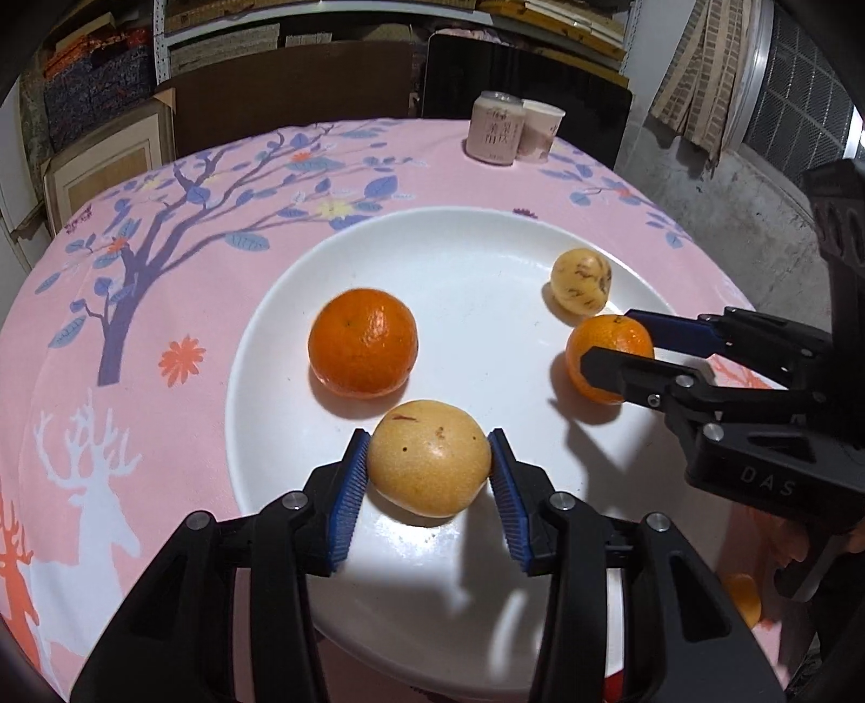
For my lab report, what is the width of the orange at (361, 347), in cm? Format: JSON Answer: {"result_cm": 4.3}
Kindly provide the distance between the paper cup at (541, 118) and the white plate at (433, 606). I need it in cm. Format: JSON Answer: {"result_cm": 48.1}
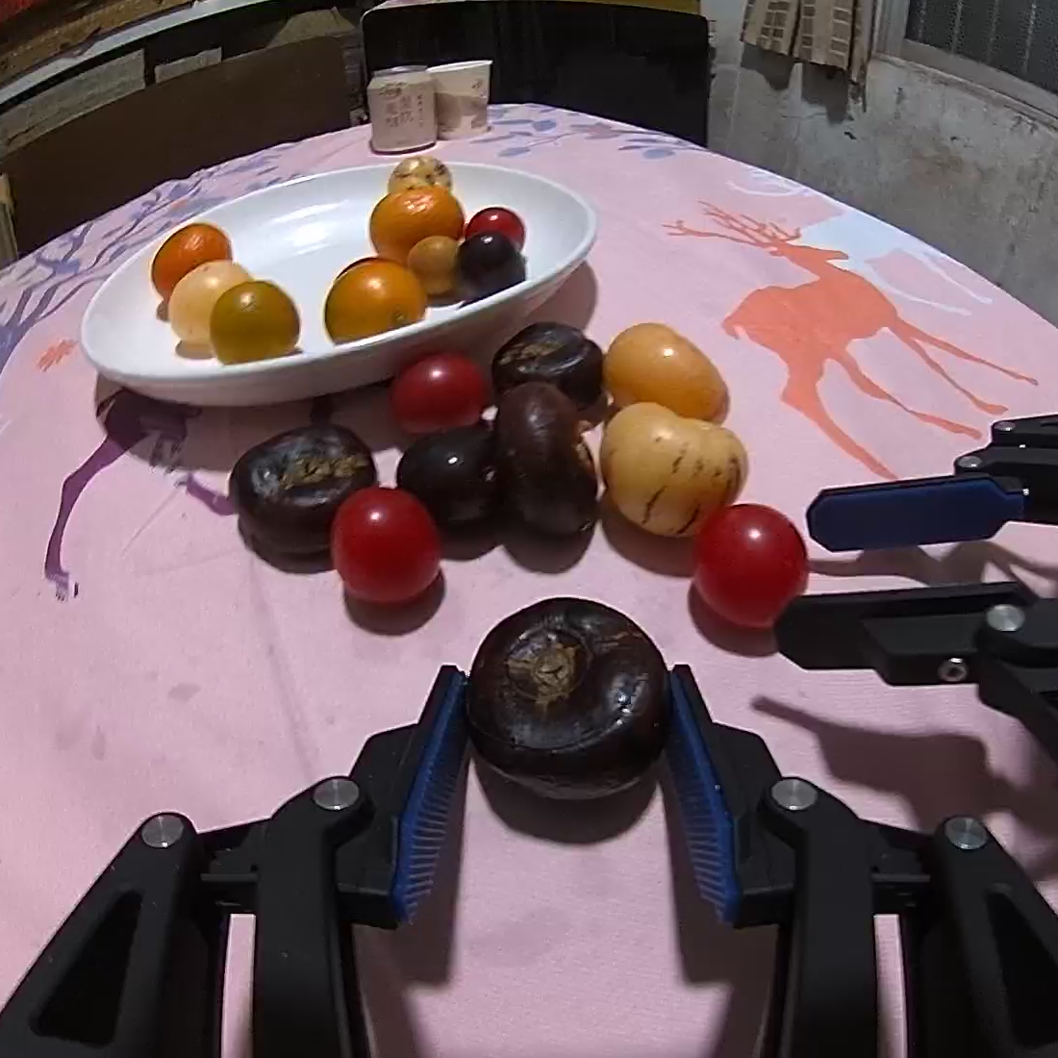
For my lab report, what is the width of the large dark wrinkled fruit at (568, 683), in cm? Format: JSON Answer: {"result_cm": 3.8}
Kindly provide the distance between the large dark wrinkled fruit at (568, 683) and the white plate at (301, 231). I need it in cm. Format: JSON Answer: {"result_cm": 33.9}
